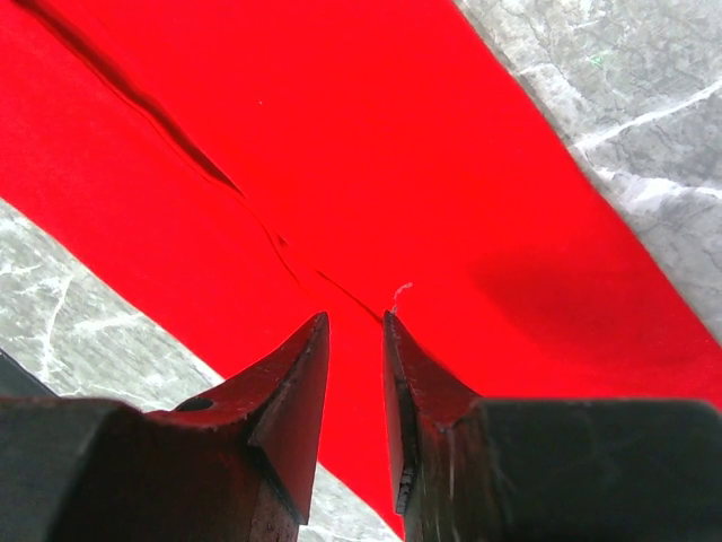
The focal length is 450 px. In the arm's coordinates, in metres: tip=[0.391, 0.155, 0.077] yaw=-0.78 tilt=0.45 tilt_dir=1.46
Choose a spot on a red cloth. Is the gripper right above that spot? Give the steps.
Red cloth: pixel (389, 160)
Spot straight below the gripper: (396, 248)
Error right in the image ≈ -0.003 m
Error up in the image ≈ 0.039 m
Image right, in the arm's axes = (cos(yaw), sin(yaw)) = (cos(-0.78), sin(-0.78)) = (0.711, -0.703)
Image up, in the arm's axes = (-sin(yaw), cos(yaw)) = (0.703, 0.711)
Move = error right × image right + error up × image up = -0.003 × (0.711, -0.703) + 0.039 × (0.703, 0.711) = (0.025, 0.030) m
Target = tip + move = (0.391, 0.155) + (0.025, 0.030) = (0.416, 0.185) m
Distance to move = √(0.025² + 0.030²) = 0.039 m
Lined up (within 0.02 m)? 0.039 ≥ 0.02, so no
